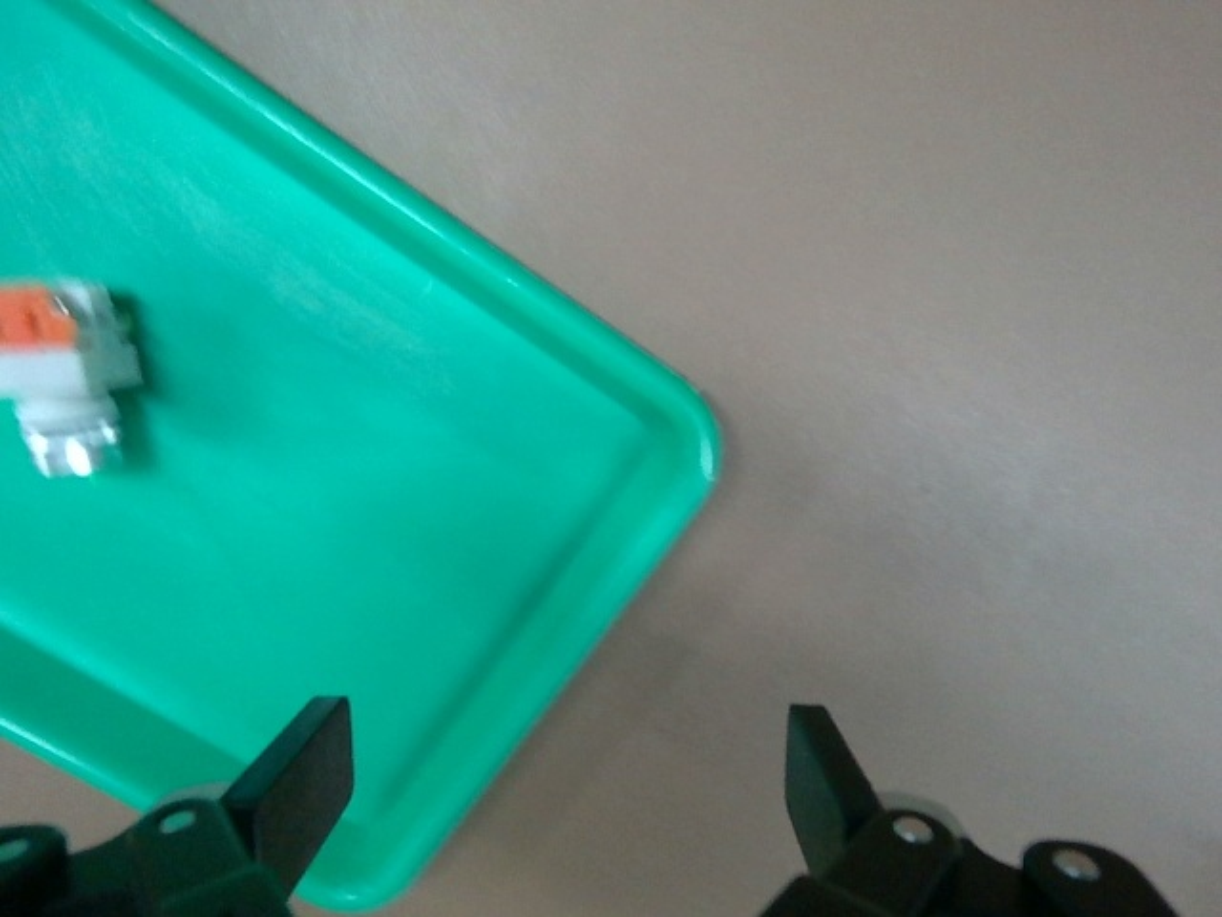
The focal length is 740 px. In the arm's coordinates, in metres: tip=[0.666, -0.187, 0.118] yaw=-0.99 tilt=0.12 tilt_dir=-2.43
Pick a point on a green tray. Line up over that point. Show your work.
Green tray: at (405, 478)
Going straight down, the gripper lands at: (583, 581)
Offset right in the image ≈ -0.064 m
Offset up in the image ≈ 0.035 m
Image right, in the arm's axes = (cos(yaw), sin(yaw)) = (cos(-0.99), sin(-0.99)) = (0.549, -0.836)
Image up, in the arm's axes = (-sin(yaw), cos(yaw)) = (0.836, 0.549)
Move = offset right × image right + offset up × image up = -0.064 × (0.549, -0.836) + 0.035 × (0.836, 0.549) = (-0.006, 0.073) m
New position = tip + move = (0.666, -0.187) + (-0.006, 0.073) = (0.660, -0.114) m
Distance to move = √((-0.006)² + 0.073²) = 0.073 m
Lined up already (within 0.02 m)? 0.073 ≥ 0.02, so no
